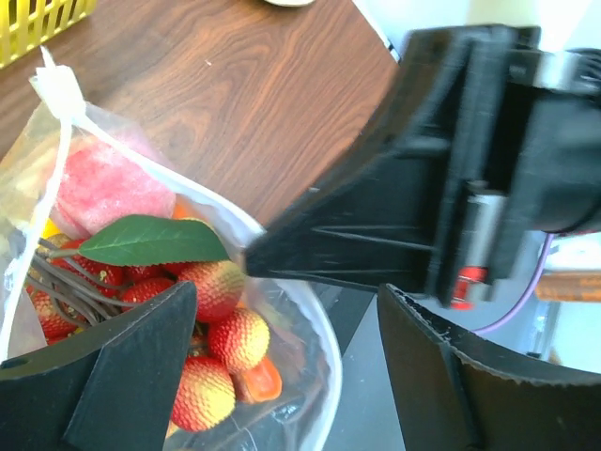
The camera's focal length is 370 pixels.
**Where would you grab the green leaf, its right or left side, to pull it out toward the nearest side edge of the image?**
left

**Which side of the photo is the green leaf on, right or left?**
left

